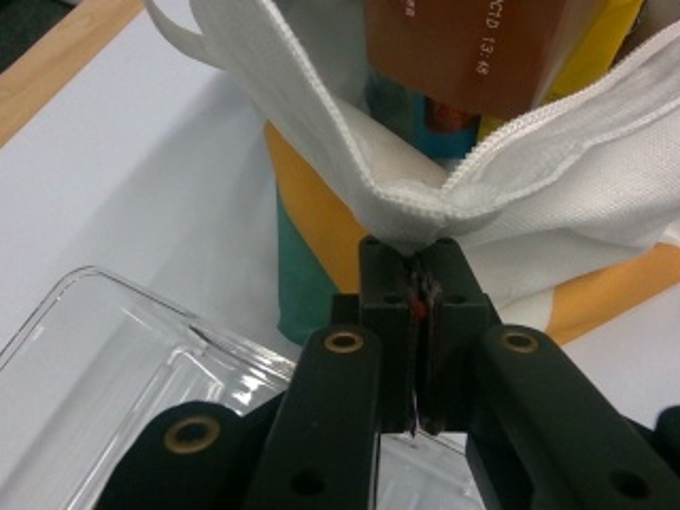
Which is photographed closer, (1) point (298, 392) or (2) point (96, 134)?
(1) point (298, 392)

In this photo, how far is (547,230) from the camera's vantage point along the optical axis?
126 mm

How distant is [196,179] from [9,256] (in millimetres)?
108

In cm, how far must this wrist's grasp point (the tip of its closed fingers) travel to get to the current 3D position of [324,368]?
4.9

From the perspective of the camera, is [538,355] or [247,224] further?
[247,224]

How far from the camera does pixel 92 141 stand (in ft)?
0.940

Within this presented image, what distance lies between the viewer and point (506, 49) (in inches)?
4.41

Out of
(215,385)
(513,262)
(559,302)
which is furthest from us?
(215,385)

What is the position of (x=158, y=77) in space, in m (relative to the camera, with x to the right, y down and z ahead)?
(-0.118, -0.116, 0.305)

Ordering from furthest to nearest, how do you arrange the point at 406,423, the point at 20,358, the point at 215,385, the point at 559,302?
the point at 20,358, the point at 215,385, the point at 559,302, the point at 406,423

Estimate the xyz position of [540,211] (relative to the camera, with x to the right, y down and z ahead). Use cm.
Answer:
(4.7, -1.0, 10.5)

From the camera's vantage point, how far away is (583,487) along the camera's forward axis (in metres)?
0.046

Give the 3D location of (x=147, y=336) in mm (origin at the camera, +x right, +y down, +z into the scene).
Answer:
(-91, 39, 222)

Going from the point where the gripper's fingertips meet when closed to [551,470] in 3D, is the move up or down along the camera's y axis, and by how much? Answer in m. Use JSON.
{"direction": "down", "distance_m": 0.018}

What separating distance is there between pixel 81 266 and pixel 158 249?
42mm

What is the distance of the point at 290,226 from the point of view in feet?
0.718

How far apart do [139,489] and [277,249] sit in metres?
0.185

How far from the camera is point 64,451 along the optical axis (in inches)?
7.99

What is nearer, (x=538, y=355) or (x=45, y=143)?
(x=538, y=355)

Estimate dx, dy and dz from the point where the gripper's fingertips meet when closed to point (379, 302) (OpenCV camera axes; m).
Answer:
(-0.008, 0.002, -0.031)

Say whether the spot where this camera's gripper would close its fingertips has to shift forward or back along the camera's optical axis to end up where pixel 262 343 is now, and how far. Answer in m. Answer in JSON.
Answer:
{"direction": "forward", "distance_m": 0.100}

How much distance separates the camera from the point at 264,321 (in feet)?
0.711

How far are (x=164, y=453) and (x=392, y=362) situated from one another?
4.0 centimetres

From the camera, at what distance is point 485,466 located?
0.234ft

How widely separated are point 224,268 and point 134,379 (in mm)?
64

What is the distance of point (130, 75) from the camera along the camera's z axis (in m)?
0.309

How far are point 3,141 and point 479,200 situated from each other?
13.98 inches
